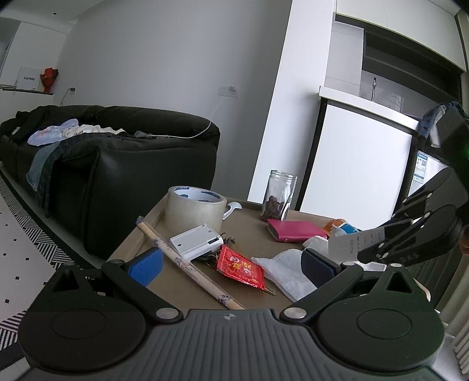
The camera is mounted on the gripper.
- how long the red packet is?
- Looks like 6.0 cm.
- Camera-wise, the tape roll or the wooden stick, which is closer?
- Going with the wooden stick.
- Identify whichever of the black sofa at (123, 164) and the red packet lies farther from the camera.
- My answer is the black sofa.
